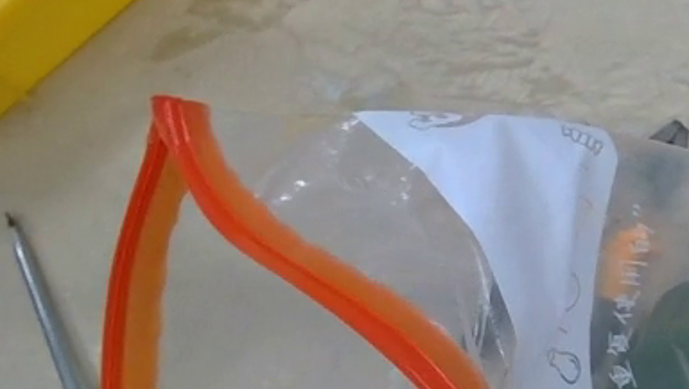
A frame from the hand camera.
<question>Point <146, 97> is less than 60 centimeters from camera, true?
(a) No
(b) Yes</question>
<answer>(b)</answer>
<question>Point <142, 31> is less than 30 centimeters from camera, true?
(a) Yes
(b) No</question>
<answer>(b)</answer>
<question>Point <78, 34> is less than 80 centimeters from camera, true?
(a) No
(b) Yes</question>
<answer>(b)</answer>
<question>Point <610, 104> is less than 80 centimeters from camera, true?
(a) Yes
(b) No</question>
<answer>(a)</answer>
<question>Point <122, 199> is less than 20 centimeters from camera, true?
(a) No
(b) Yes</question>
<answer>(a)</answer>
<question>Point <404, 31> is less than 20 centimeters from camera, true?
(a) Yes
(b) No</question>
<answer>(b)</answer>
